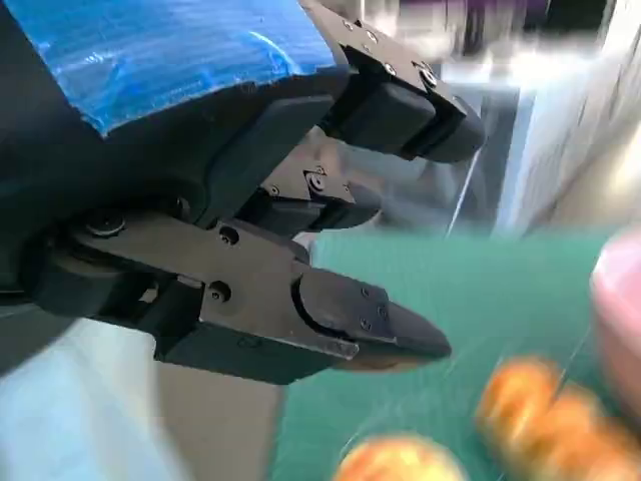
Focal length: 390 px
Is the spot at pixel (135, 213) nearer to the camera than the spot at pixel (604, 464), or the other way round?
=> The spot at pixel (135, 213), I think.
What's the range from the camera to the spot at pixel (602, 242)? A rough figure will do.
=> Approximately 43 cm.
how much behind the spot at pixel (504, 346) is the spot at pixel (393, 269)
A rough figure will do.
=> Approximately 10 cm.
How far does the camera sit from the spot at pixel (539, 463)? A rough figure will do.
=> About 23 cm.
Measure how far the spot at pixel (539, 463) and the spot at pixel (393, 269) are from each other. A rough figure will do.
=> Best guess: 23 cm.
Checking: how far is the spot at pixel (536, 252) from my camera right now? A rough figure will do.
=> The camera is 42 cm from the spot at pixel (536, 252).
